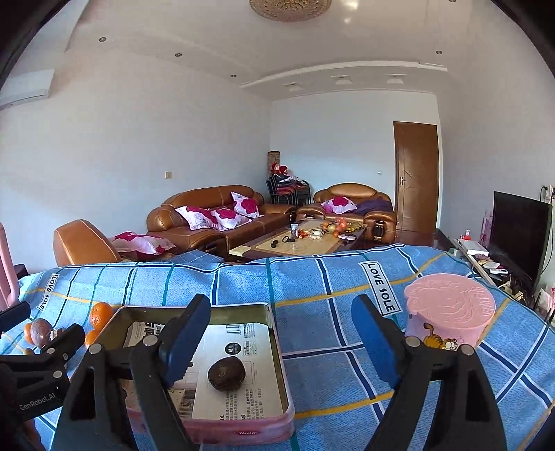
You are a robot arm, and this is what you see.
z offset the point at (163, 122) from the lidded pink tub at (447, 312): 2.05 m
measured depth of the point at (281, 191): 3.91 m
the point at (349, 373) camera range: 0.18 m
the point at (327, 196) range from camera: 3.75 m
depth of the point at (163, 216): 2.16 m
